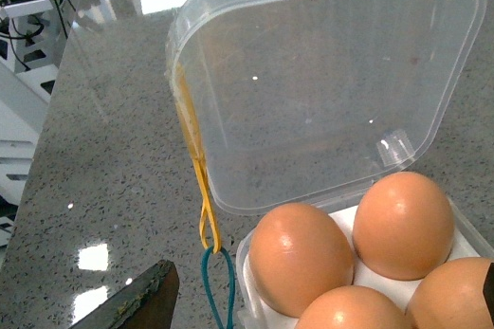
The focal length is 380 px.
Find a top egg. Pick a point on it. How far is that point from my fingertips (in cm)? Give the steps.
Where the fingertips would meet: pixel (324, 272), depth ~ 10.0 cm
Top egg: pixel (404, 216), depth ~ 14.5 cm
Ahead = object depth - fingertip depth = 14.5 - 10.0 = 4.5 cm
Right of the fingertips ~ 3.4 cm
Down from the fingertips ~ -1.1 cm
Total distance = sqrt(ahead**2 + right**2 + down**2) = sqrt(4.5**2 + 3.4**2 + (-1.1)**2) = 5.7 cm
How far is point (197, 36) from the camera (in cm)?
9.9
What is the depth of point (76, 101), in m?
0.350
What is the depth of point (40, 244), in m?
0.225
